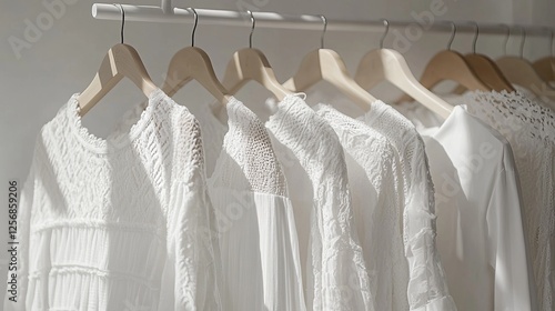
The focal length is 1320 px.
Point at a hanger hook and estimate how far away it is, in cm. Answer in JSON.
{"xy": [194, 24], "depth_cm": 281.1}
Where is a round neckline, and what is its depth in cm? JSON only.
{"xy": [113, 136], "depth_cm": 288.9}
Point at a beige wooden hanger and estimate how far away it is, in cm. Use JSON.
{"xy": [115, 72], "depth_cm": 272.6}
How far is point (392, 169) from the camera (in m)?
2.71
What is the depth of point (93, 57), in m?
3.08
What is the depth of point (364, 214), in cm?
270.9
